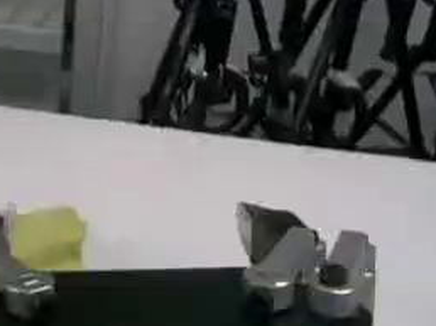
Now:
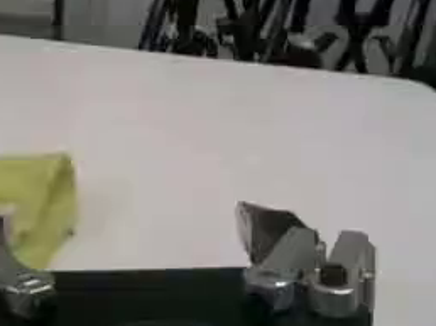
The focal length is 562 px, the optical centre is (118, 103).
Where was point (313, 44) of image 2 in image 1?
[356, 83]
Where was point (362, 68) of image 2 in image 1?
[411, 103]
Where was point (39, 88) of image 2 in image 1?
[55, 206]
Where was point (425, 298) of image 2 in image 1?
out of view
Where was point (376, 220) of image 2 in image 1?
out of view
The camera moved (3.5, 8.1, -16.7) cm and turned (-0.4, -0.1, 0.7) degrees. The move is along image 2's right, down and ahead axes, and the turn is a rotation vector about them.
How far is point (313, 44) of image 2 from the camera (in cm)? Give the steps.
Same point in image 1: (356, 83)
Lens distortion: small
Without the rotation = (356, 83) rotated by (0.4, 0.1, -0.7) degrees = (357, 76)
Parallax in x = 357 − 313 = 44 px
Pixels from centre = 357 − 118 = 239 px
Depth = (focal length × move right − pixels from centre × move ahead) / parallax = (562 × 3.5 − 239 × (-16.7)) / 44 = (1967 − (-3991.3)) / 44 = 5958.3 / 44 = 135.4 cm
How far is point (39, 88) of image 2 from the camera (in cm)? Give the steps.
Same point in image 1: (55, 206)
Lens distortion: small
Without the rotation = (55, 206) rotated by (0.4, 0.1, -0.7) degrees = (57, 203)
Parallax in y = 203 − 88 = 115 px
Pixels from centre = 203 − 103 = 100 px
Depth = (focal length × move down − pixels from centre × move ahead) / parallax = (562 × 8.1 − 100 × (-16.7)) / 115 = (4552.2 − (-1670)) / 115 = 6222.2 / 115 = 54.1 cm
